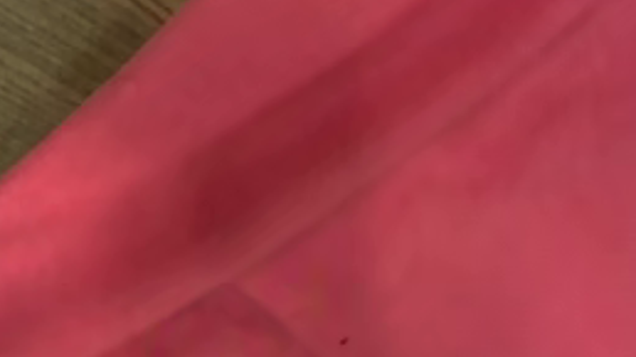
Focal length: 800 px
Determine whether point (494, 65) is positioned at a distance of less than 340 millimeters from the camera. yep
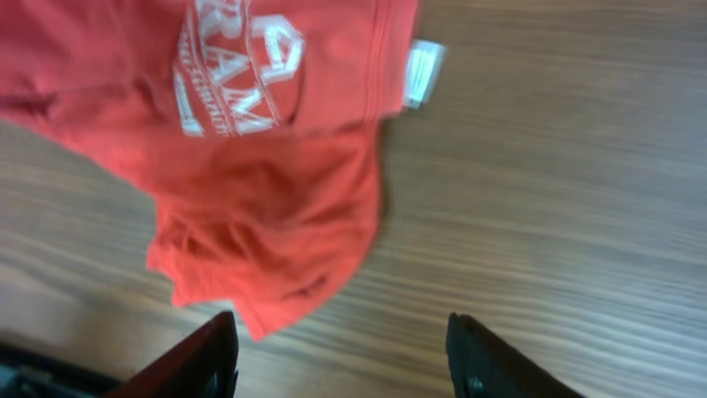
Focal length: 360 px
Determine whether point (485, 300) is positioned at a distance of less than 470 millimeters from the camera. yep
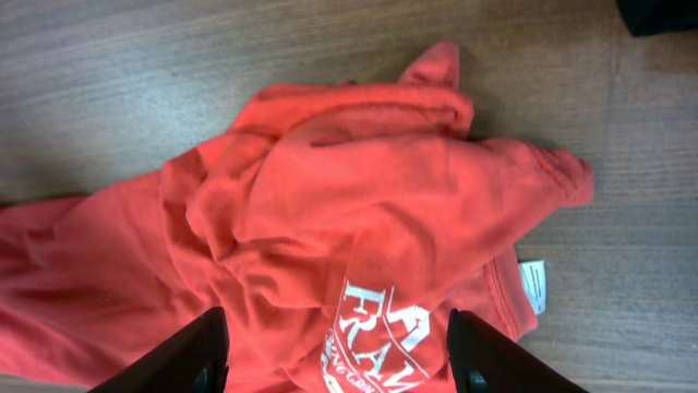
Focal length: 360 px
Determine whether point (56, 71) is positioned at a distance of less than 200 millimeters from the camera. nope
